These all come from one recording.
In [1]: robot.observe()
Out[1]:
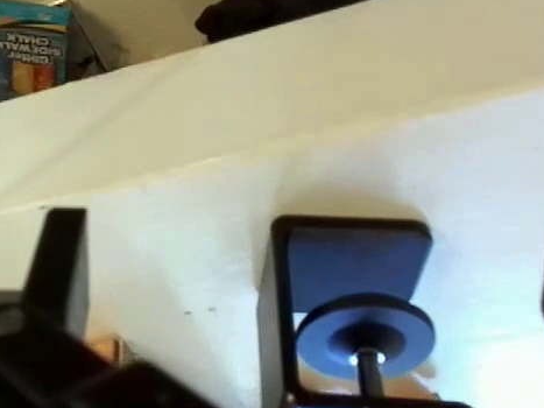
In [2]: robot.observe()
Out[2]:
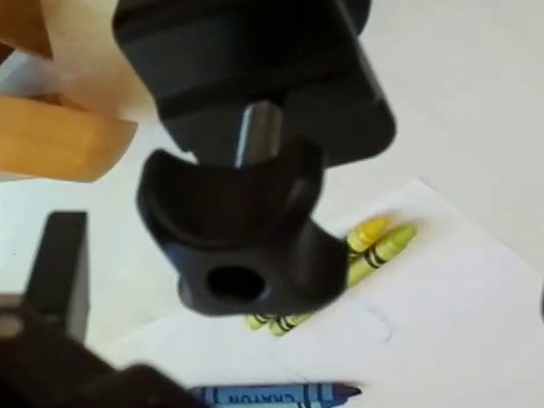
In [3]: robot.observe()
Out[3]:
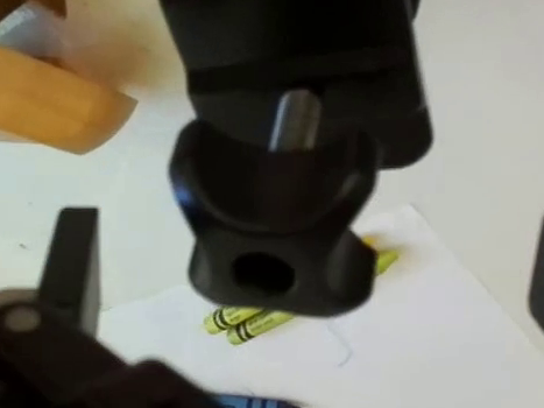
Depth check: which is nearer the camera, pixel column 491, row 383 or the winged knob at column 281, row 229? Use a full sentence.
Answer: The nearer to the camera, of pixel column 491, row 383 and the winged knob at column 281, row 229, is the winged knob at column 281, row 229.
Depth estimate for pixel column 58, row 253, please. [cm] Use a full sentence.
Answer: The range from the camera to pixel column 58, row 253 is 13.3 cm.
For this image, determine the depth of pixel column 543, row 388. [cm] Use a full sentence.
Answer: From the lens, pixel column 543, row 388 is about 36.8 cm away.
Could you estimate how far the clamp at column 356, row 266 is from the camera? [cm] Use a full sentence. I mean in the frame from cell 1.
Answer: In camera coordinates, the clamp at column 356, row 266 has a depth of 28.9 cm.
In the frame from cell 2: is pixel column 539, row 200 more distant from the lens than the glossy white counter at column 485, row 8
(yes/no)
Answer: yes
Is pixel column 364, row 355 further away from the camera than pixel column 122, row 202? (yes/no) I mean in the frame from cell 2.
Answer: yes
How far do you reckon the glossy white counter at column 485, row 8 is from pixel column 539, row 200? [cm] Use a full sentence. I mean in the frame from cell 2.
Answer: The 3D distance between the glossy white counter at column 485, row 8 and pixel column 539, row 200 comes to 8.7 cm.
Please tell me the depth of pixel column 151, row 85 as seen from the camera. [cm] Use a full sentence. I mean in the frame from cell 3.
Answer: The distance between the lens and pixel column 151, row 85 is 27.5 cm.
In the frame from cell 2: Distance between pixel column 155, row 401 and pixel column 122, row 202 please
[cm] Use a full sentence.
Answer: distance from pixel column 155, row 401 to pixel column 122, row 202 is roughly 24.2 cm
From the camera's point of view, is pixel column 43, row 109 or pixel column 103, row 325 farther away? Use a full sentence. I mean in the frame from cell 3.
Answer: In terms of distance to the camera, between pixel column 103, row 325 and pixel column 43, row 109 the larger belongs to pixel column 103, row 325.
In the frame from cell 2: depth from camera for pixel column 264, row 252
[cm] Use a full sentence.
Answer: The distance between the lens and pixel column 264, row 252 is 14.5 cm.
